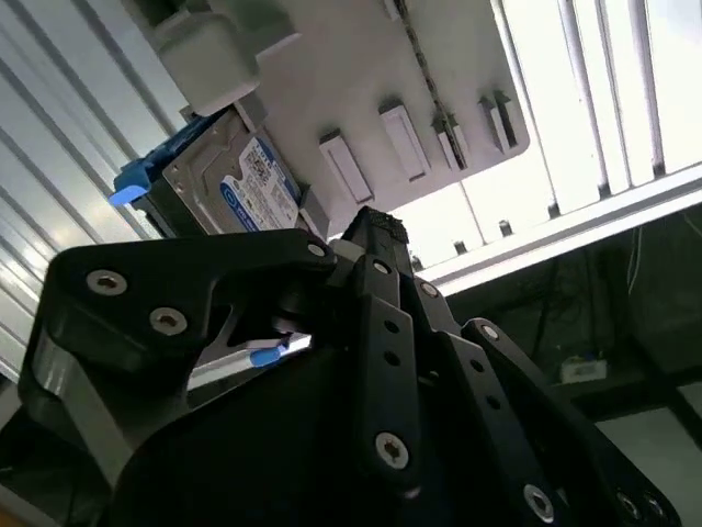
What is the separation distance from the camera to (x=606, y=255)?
1.307m

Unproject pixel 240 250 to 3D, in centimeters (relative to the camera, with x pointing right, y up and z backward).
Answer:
(-2.4, 0.2, -9.8)

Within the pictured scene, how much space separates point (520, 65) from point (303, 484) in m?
0.309

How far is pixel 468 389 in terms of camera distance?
0.085m

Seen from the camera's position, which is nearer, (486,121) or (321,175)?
(486,121)

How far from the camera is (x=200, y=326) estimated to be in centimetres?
7.4

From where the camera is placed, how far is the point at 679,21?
0.906 ft

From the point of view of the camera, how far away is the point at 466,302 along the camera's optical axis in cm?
139.5

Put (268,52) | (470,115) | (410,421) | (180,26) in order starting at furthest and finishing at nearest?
(470,115), (268,52), (180,26), (410,421)

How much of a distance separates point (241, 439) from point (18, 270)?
0.439 metres

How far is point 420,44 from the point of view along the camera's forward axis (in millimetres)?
281

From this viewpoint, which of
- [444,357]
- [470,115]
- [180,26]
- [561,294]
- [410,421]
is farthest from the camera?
[561,294]

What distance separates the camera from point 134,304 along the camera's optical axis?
7.1 cm

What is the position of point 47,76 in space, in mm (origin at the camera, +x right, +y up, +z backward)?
(-213, 131, -304)

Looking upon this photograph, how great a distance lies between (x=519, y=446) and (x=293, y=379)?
0.041 meters

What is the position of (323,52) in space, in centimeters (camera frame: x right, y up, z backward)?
(-1.7, 13.8, -28.5)

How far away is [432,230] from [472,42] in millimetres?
143

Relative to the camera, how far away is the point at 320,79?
29.4 cm

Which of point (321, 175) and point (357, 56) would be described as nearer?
point (357, 56)

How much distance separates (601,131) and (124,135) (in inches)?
13.95

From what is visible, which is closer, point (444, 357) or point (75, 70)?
point (444, 357)

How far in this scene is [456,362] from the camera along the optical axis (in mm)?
92

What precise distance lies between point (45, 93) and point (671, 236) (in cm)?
151.7
